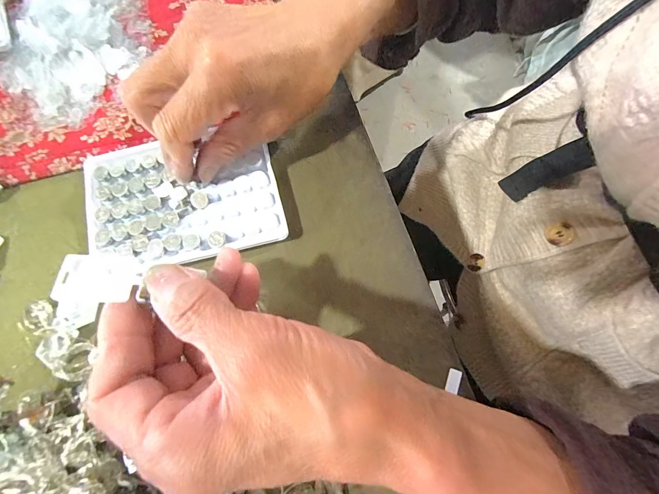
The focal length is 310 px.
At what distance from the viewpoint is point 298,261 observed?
21.5 centimetres

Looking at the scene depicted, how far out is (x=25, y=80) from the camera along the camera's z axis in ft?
0.804

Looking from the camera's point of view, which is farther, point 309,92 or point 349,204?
point 349,204

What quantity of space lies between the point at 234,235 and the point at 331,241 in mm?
66

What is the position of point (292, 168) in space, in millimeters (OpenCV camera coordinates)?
(-27, -58, 232)

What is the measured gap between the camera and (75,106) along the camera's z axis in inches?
9.44

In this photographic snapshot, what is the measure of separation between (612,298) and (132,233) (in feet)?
1.173

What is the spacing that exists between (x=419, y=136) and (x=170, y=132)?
1.023 m

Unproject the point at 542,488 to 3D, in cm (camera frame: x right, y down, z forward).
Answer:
(8.5, 9.6, 12.5)

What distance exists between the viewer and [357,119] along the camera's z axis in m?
0.238

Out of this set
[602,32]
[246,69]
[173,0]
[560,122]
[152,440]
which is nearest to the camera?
[152,440]

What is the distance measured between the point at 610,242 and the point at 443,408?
0.730ft

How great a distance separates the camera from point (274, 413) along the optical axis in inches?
4.10

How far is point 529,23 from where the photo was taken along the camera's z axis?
10.47 inches

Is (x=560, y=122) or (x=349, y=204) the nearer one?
(x=349, y=204)

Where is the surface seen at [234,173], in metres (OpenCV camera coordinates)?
(-0.068, -0.052, 0.224)

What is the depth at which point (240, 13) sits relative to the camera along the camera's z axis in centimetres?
17.5

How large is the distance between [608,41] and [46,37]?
0.386m

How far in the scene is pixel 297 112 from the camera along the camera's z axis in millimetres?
196

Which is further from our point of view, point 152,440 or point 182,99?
point 182,99

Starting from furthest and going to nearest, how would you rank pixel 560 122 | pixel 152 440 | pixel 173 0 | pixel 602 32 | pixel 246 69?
pixel 560 122, pixel 173 0, pixel 602 32, pixel 246 69, pixel 152 440

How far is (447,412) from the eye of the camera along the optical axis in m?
0.127

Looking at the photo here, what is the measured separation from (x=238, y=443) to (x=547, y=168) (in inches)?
12.57
